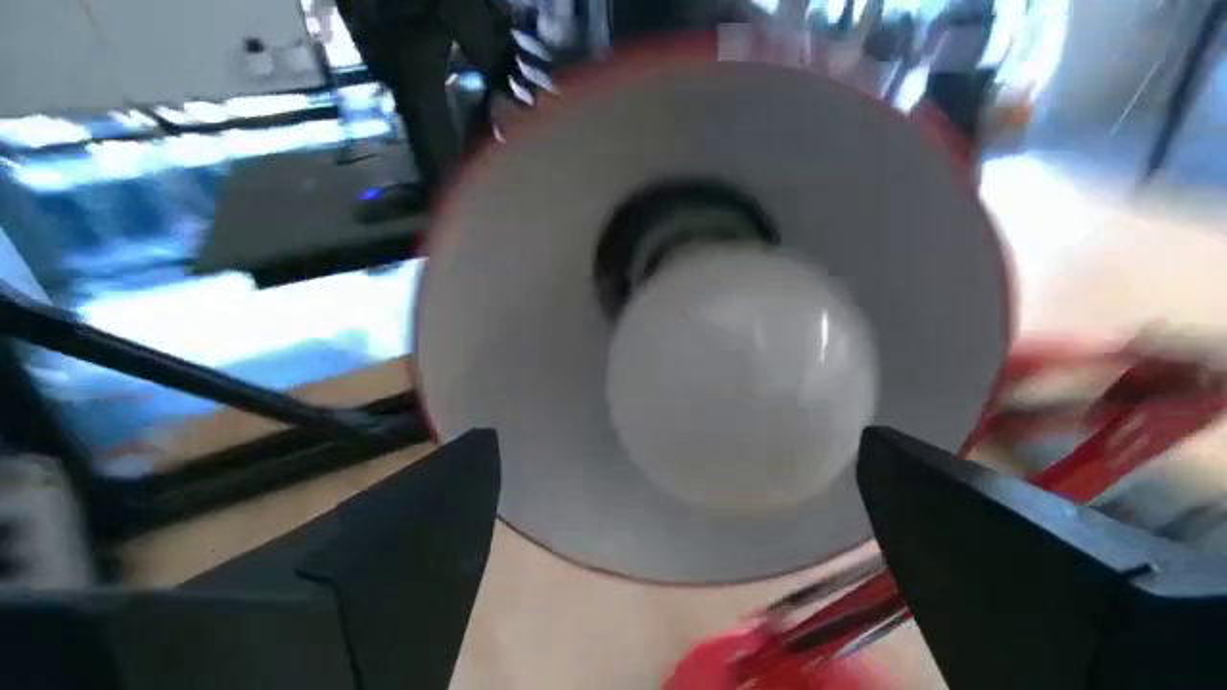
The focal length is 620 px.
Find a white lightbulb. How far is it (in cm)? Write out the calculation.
Position in the image: (739, 391)
Endpoints: (680, 499), (799, 261)
Span in the image = √((799 - 680)² + (499 - 261)²) = 266 px
Actual span ≈ 5.9 cm
Depth = focal length · actual span / span in the image = 620 · 5.9 / 266 = 13.8 cm
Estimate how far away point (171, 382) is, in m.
0.522
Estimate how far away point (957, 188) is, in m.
0.133
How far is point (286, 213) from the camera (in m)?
0.957
